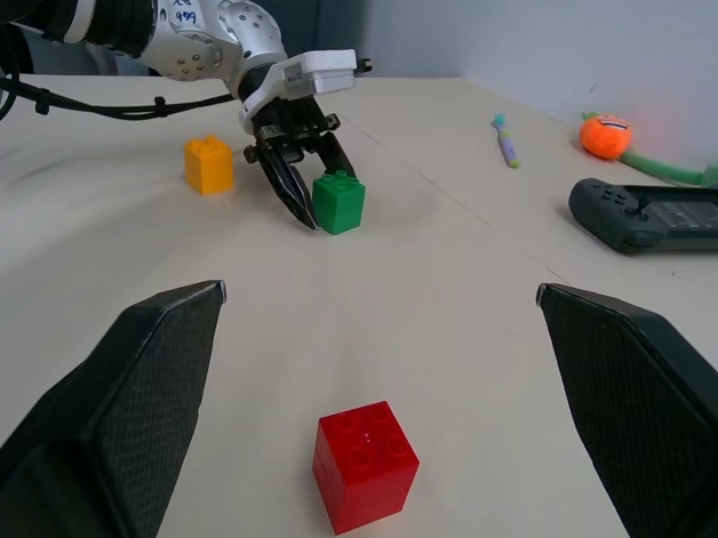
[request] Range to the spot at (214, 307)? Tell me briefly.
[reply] The camera is separated from the spot at (214, 307) by 3.4 inches.
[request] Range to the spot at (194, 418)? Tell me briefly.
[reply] The camera is separated from the spot at (194, 418) by 3.1 inches.
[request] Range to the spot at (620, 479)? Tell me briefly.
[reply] The camera is separated from the spot at (620, 479) by 2.7 inches.
